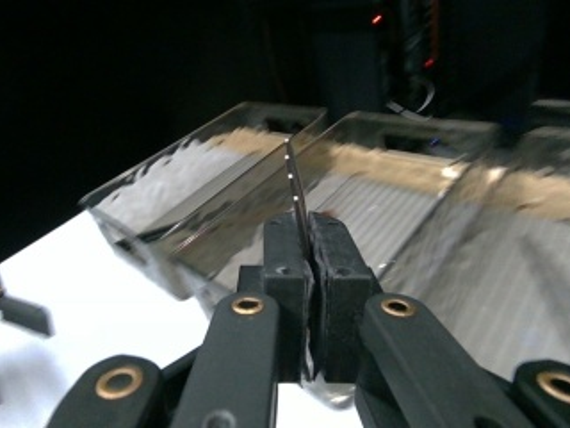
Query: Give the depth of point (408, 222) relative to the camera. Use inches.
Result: 15.0 in
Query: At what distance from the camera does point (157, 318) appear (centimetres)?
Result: 35.2 cm
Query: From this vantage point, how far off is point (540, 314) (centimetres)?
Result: 27.7 cm
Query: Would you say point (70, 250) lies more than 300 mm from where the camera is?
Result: yes
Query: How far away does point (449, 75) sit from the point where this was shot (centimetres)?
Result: 163.2 cm
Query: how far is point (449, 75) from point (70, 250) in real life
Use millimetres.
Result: 1617 mm
